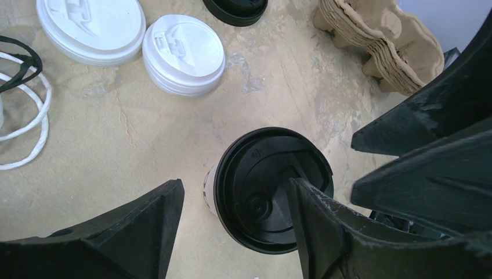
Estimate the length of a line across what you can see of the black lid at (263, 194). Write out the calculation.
True span: about 8.3 cm
Edges: (234, 237), (304, 137)
Apparent span = sqrt((304 - 234)^2 + (237 - 137)^2) = 122 px
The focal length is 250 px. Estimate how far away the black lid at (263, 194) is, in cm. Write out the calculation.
Depth = focal length * true span / apparent span = 250 * 8.3 / 122 = 17.0 cm
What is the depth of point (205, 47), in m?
0.274
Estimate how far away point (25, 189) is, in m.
0.213
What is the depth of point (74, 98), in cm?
23.8
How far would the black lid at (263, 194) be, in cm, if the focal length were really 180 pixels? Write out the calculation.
Depth = focal length * true span / apparent span = 180 * 8.3 / 122 = 12.2 cm
